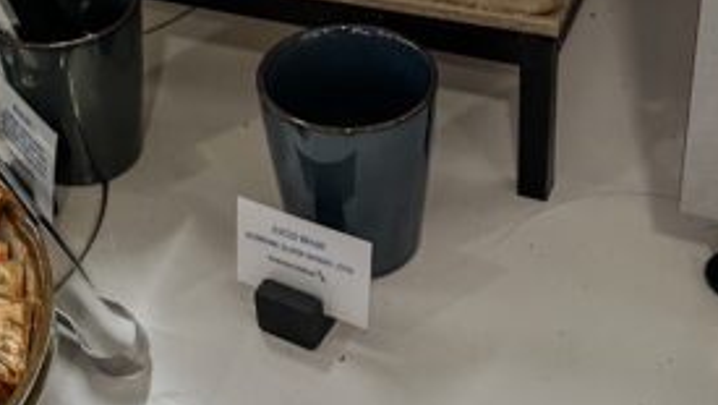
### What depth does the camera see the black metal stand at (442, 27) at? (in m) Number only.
0.964

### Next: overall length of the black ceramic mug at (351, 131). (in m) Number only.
0.122

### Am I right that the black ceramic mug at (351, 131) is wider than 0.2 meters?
No

